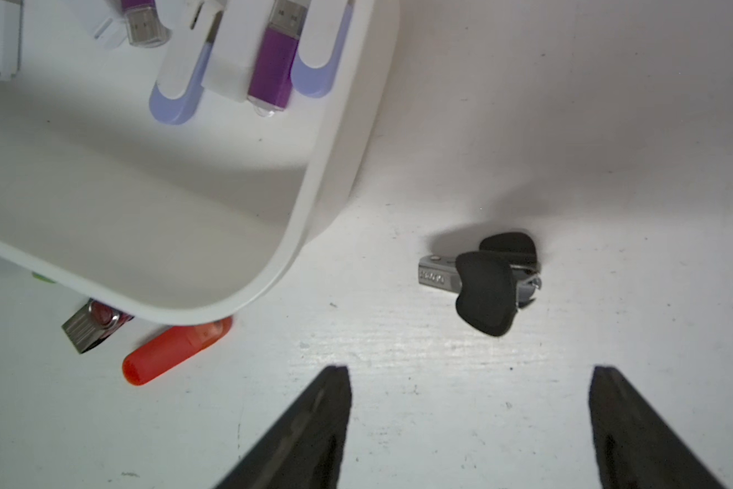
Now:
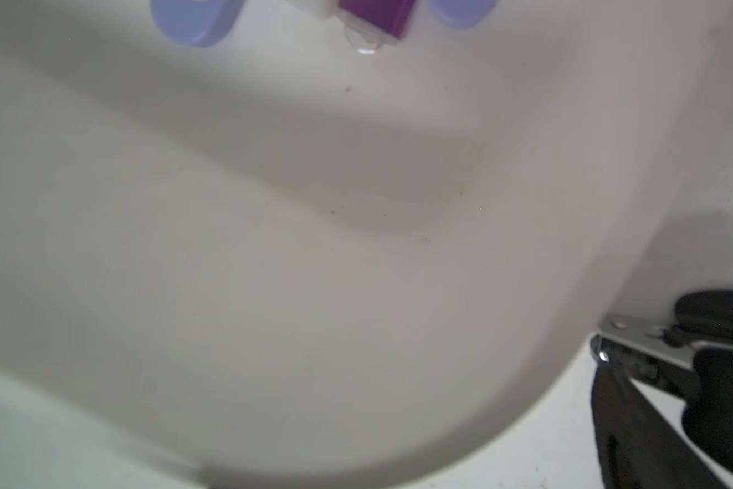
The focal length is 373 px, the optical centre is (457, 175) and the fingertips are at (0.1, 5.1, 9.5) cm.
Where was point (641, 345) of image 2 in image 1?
[439, 266]
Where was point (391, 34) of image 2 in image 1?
[278, 106]
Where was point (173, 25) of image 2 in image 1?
[161, 114]
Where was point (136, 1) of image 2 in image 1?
[141, 104]
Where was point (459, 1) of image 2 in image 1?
[311, 84]
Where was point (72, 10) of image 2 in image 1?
[105, 113]
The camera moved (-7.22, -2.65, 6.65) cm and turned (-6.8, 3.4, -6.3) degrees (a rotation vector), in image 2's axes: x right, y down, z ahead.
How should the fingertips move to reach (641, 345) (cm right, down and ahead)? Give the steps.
Match in image 1: (439, 266)
Lens distortion: small
Without the rotation = (439, 266) rotated by (6.8, -3.4, 6.3) degrees = (410, 217)
Shift in x = 410 - 641 = -231 px
Pixels from centre = 410 - 457 = -47 px
Depth = (focal length * move right - pixels from centre * move ahead) / shift = (373 * (-7.22) - (-47) * 6.65) / (-231) = (-2693.06 - (-312.55)) / (-231) = -2380.51 / (-231) = 10.3 cm
Right of the camera ≈ 5.1 cm
Down from the camera ≈ 4.4 cm
Offset = (right, down, depth) - fingertips = (5.1, 4.4, 10.3) - (0.1, 5.1, 9.5) = (5.0, -0.7, 0.8) cm
If I closed now, would that point be between the fingertips? no
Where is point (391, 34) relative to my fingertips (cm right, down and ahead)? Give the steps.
Match in image 1: (278, 106)
Lens distortion: small
Without the rotation = (278, 106) rotated by (6.8, -3.4, 6.3) degrees = (255, 34)
Shift in x = 255 - 391 = -136 px
Pixels from centre = 255 - 457 = -202 px
Depth = (focal length * move right - pixels from centre * move ahead) / shift = (373 * (-7.22) - (-202) * 6.65) / (-136) = (-2693.06 - (-1343.3)) / (-136) = -1349.76 / (-136) = 9.9 cm
Right of the camera ≈ -1.7 cm
Down from the camera ≈ -3.5 cm
Offset = (right, down, depth) - fingertips = (-1.7, -3.5, 9.9) - (0.1, 5.1, 9.5) = (-1.8, -8.6, 0.4) cm
If I closed now, would that point be between the fingertips? no
